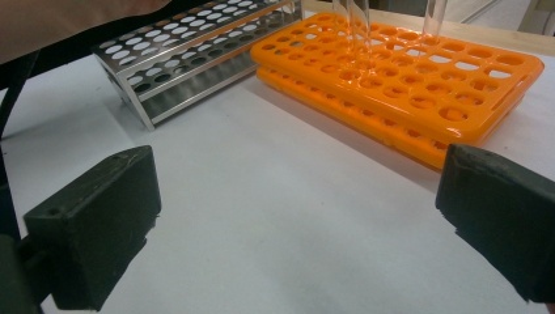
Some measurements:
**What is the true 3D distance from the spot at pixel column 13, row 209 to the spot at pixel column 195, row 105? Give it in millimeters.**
204 mm

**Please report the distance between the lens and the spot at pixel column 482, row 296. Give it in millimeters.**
157 mm

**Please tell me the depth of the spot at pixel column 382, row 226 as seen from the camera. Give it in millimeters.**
195 mm

